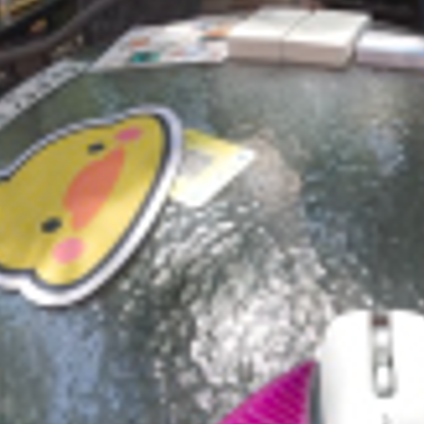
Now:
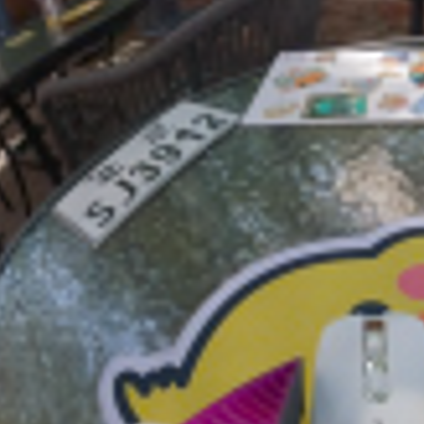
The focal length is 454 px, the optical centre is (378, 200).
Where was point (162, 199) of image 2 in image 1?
[33, 108]
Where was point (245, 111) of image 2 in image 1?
[92, 64]
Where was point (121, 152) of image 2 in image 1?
[21, 88]
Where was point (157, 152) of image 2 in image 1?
[39, 86]
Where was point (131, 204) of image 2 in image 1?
[17, 112]
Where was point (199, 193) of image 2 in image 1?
[51, 104]
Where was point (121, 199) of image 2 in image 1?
[13, 110]
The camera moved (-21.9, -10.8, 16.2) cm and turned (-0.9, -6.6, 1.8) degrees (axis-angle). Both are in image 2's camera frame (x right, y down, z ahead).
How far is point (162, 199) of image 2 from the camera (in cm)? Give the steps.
In image 1: (33, 108)
Lens distortion: too large to triangulate
Depth ≈ 31.5 cm
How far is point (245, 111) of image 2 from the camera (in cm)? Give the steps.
In image 1: (92, 64)
Lens distortion: too large to triangulate
Depth ≈ 40.3 cm
